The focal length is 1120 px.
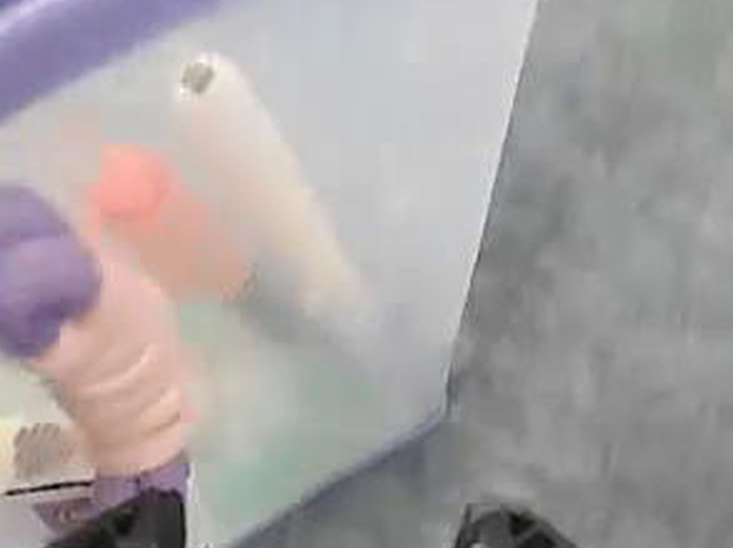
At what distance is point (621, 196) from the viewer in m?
0.348

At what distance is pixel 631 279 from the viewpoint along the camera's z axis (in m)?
0.339

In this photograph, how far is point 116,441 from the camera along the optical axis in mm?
128

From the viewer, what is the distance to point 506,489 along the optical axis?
0.310 meters

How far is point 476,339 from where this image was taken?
324mm

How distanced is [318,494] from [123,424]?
17.9 centimetres

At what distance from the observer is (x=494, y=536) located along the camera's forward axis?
4.91 inches

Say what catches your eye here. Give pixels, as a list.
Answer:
- pouch wall (333, 246)

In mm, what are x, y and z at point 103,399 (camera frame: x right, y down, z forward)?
(-29, 14, 123)

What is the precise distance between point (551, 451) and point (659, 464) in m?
0.031

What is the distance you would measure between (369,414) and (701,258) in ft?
0.385

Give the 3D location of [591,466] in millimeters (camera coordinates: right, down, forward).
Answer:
(62, 54, 316)

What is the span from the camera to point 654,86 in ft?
1.190

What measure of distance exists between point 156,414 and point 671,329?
0.236 m

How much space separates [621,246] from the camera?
1.122 feet

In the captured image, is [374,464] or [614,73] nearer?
[374,464]
